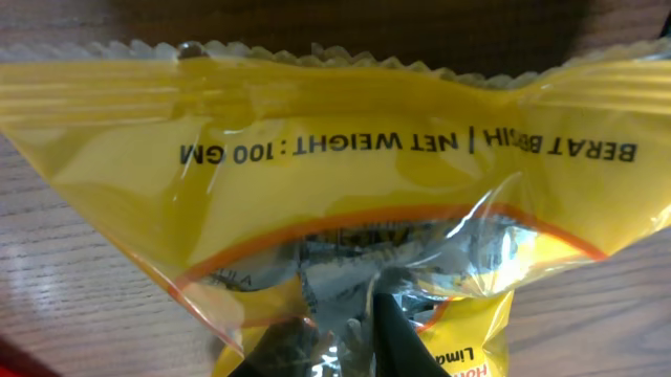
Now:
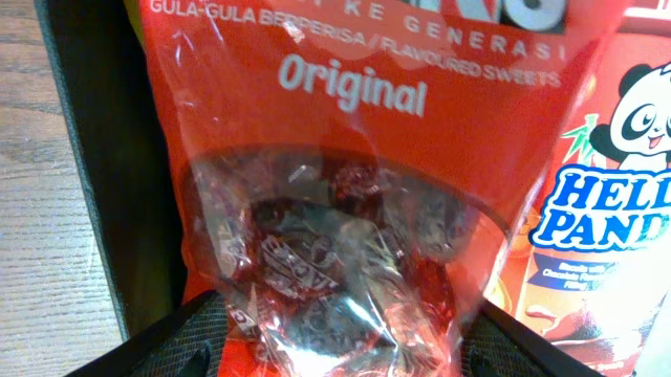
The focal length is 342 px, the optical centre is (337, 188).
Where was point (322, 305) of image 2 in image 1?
moved
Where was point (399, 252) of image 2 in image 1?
moved
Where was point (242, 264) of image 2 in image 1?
moved
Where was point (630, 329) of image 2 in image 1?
out of view
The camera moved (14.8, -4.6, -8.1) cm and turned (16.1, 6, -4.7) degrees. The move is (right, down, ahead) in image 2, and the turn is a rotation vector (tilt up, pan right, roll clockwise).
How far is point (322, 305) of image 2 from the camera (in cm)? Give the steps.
Same point in image 1: it moved, so can't triangulate
Estimated depth ≈ 8.0 cm
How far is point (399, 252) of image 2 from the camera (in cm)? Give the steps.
Same point in image 1: it moved, so can't triangulate
Estimated depth ≈ 7.9 cm
